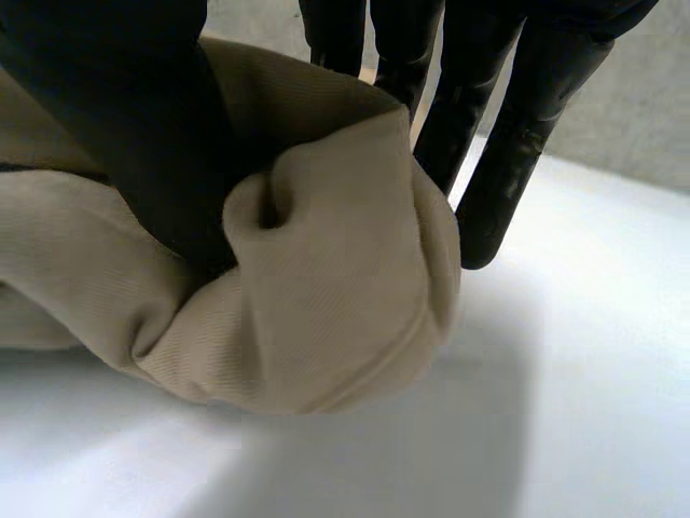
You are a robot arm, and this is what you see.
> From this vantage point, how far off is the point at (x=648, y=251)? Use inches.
10.7 in.
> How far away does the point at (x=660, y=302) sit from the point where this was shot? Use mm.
208 mm.
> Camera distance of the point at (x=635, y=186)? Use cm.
47.6 cm.
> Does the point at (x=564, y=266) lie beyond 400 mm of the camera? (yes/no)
No.
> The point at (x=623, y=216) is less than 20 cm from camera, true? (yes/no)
No.
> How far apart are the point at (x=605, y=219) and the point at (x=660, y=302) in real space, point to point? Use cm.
12.8 cm.
